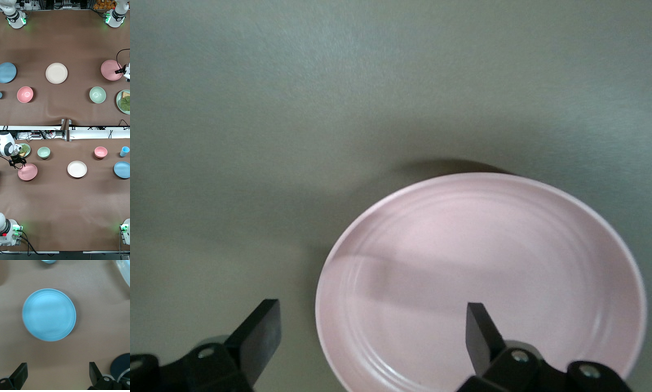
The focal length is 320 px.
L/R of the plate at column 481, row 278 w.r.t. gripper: right
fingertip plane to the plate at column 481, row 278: 5 cm
